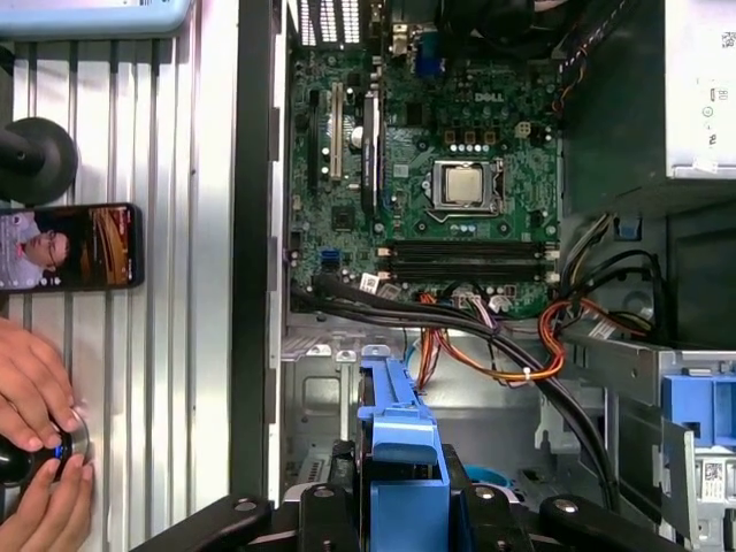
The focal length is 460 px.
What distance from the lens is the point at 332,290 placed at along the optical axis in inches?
13.68

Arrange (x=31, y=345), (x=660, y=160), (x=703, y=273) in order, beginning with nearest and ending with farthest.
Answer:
(x=660, y=160) < (x=703, y=273) < (x=31, y=345)

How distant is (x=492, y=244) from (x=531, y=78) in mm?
158

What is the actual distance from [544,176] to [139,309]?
397mm

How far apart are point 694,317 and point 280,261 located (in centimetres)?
35.5

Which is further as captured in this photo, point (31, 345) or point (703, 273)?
point (31, 345)

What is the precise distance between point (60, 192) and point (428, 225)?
349 millimetres

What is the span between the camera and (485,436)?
1.392ft

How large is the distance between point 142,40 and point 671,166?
18.21 inches

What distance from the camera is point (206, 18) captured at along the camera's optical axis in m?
0.436

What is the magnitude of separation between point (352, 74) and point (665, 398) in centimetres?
35.4

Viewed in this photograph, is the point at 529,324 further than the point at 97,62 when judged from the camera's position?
No

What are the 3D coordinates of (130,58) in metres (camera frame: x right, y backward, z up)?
(-0.230, -0.434, 0.216)

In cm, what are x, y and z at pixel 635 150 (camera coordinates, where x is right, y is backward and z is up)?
(18.2, -30.6, 9.0)

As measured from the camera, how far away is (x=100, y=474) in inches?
16.76

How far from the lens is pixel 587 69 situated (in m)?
0.376

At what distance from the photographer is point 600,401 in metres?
0.367

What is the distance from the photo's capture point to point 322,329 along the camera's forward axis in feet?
1.381

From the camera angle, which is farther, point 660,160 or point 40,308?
point 40,308

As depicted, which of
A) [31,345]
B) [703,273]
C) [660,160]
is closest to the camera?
[660,160]

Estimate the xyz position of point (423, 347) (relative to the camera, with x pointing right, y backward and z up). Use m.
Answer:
(0.043, -0.352, -0.051)

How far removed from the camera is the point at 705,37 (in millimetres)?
275

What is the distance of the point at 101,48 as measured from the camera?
0.434 meters
